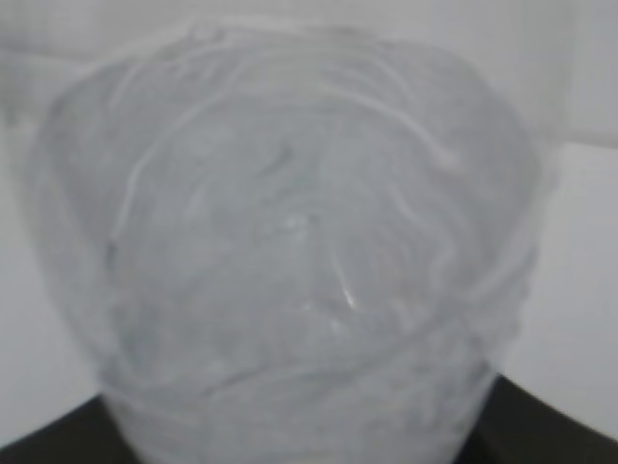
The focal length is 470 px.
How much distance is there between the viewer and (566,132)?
38.2 cm

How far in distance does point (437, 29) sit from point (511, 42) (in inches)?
2.13

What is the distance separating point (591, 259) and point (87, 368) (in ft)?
0.939

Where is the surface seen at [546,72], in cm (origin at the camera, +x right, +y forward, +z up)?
(17.6, 35.9, 10.6)

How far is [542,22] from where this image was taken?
33.9cm

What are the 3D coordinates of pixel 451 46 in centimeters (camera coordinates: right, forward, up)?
(10.9, 36.9, 13.0)

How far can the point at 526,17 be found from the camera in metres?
0.340

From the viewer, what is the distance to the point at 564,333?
246 millimetres

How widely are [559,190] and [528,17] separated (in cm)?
12.5

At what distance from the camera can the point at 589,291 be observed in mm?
269

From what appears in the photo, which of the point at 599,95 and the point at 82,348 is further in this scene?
the point at 599,95

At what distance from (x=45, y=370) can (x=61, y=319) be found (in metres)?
0.030

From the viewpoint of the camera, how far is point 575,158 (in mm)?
377

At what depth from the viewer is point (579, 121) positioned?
0.373 meters

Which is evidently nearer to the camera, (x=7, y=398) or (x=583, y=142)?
(x=7, y=398)

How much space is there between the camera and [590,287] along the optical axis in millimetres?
271
